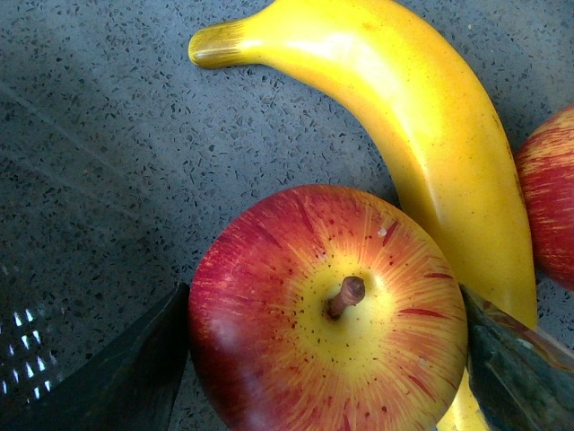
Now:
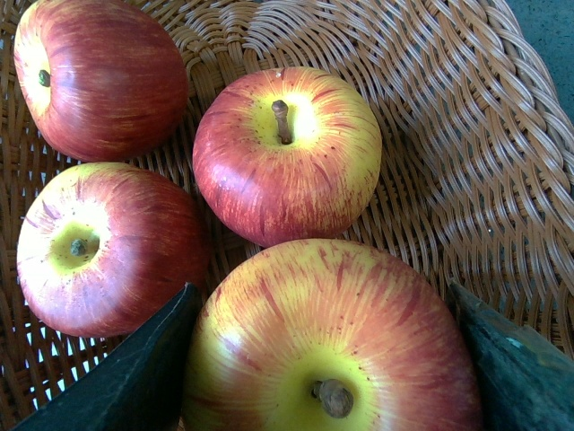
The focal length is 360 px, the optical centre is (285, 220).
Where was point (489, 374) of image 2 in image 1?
on the gripper
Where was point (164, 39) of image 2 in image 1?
out of view
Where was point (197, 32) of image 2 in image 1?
out of view
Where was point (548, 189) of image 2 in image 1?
out of view
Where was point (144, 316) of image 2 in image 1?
on the gripper
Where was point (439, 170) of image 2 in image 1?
out of view
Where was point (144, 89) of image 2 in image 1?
out of view
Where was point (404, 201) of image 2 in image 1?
out of view
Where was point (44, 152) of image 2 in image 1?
out of view
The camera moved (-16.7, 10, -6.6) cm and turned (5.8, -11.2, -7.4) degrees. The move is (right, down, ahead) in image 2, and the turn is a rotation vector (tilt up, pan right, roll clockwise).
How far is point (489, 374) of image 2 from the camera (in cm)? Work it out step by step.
Match in image 1: it moves with the camera, so can't triangulate
Depth ≈ 7.6 cm
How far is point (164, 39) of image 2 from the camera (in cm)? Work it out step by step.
Match in image 1: out of view, so can't triangulate
Depth ≈ 15.6 cm
